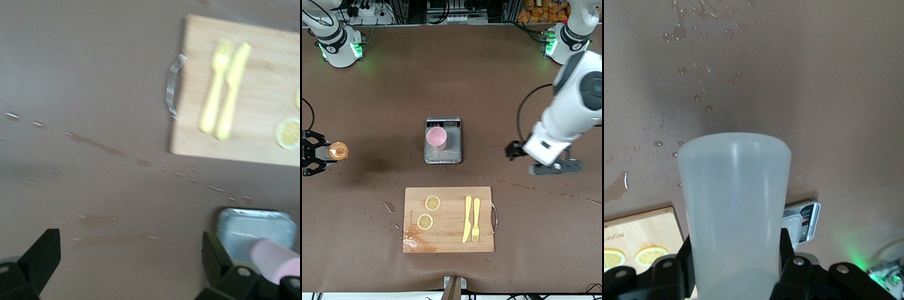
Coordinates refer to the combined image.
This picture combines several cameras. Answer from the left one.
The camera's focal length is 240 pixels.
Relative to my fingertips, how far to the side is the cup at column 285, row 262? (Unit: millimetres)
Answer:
It comes to 229 millimetres right.
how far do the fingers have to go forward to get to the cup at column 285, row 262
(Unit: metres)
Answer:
Approximately 0.205 metres.
